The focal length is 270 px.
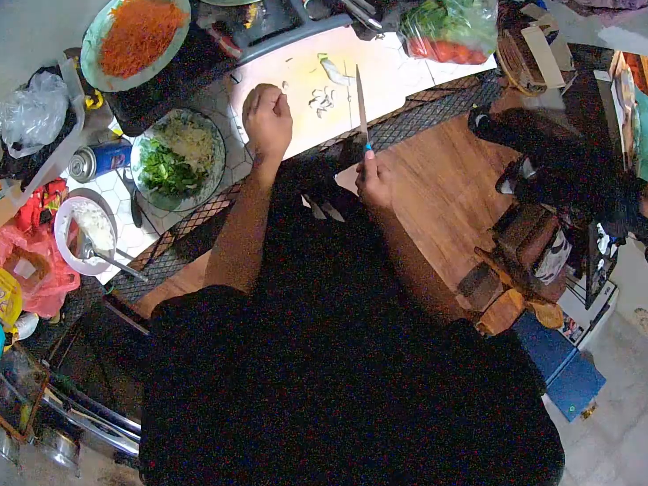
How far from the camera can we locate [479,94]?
134.0 cm

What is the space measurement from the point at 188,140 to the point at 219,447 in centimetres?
74.5

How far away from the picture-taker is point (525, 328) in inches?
68.70

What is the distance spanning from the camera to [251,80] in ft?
1.523

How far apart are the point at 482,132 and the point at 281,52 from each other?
1.589 meters

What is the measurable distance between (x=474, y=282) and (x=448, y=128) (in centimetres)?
122.9

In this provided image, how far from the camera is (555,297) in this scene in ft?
5.606

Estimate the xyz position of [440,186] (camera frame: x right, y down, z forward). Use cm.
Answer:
(76.7, -37.8, 166.5)

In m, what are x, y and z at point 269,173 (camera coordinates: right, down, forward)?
(-0.093, -0.118, 0.446)

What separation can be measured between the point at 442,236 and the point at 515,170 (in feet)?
2.568

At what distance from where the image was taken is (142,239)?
542mm

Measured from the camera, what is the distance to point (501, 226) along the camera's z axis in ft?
5.911

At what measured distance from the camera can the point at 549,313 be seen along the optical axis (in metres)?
1.728

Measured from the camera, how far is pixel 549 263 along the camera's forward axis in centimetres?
150.2

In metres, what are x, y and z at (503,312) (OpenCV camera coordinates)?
(1.345, 0.511, 1.669)

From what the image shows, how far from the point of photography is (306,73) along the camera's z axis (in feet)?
1.573

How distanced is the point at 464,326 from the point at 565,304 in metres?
1.295
